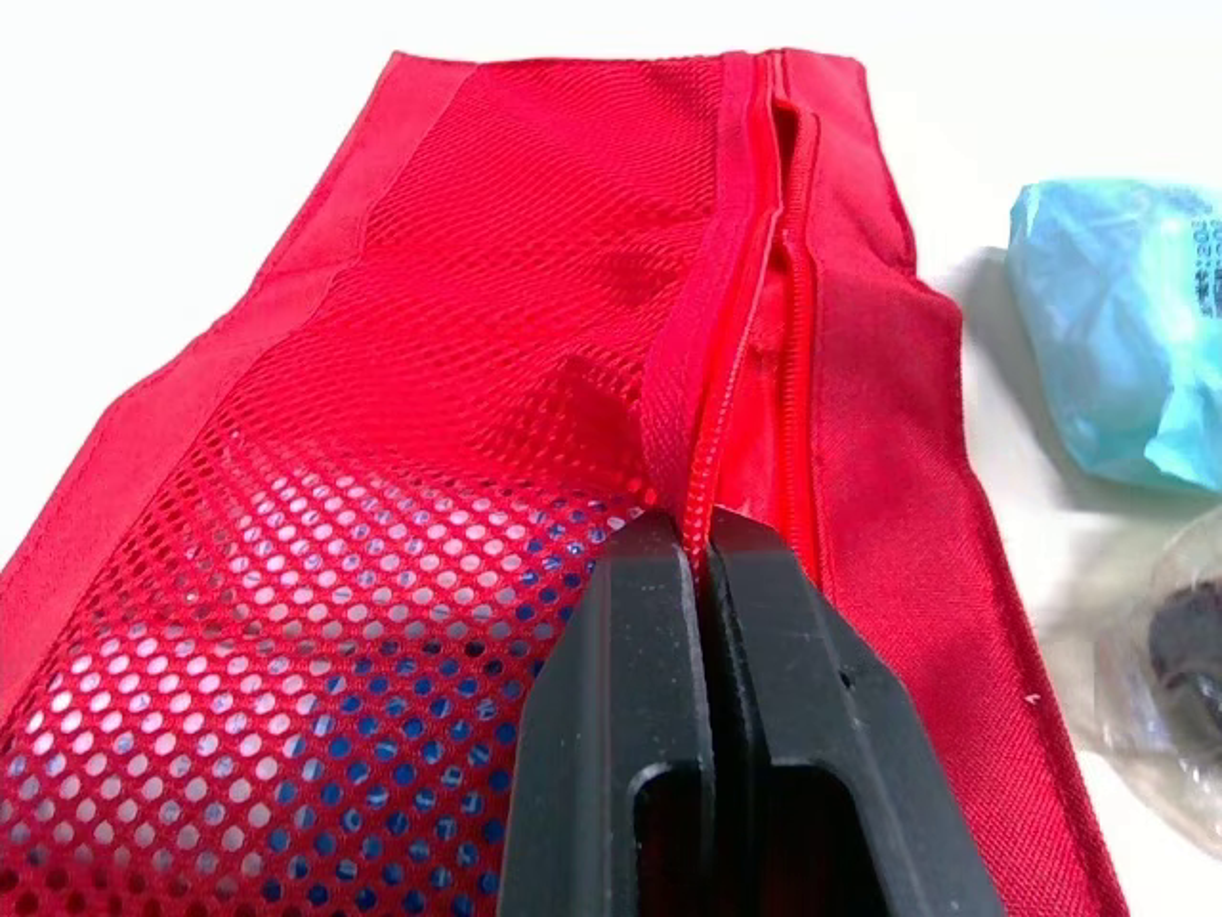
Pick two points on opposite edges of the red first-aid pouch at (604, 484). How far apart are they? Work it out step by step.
Physical size ≈ 17.4 cm
Edges: (62, 484), (976, 484)
Size in the image = 976 − 62 = 914 px
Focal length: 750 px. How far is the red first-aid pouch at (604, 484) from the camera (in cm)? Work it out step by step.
Distance = focal length × physical size ÷ size in the image = 750 × 17.4 ÷ 914 = 14.3 cm
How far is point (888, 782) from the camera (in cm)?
5.5
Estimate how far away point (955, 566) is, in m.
0.129
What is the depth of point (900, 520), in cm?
13.2
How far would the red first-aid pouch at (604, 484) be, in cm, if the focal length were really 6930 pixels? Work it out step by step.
Distance = focal length × physical size ÷ size in the image = 6930 × 17.4 ÷ 914 = 131.9 cm
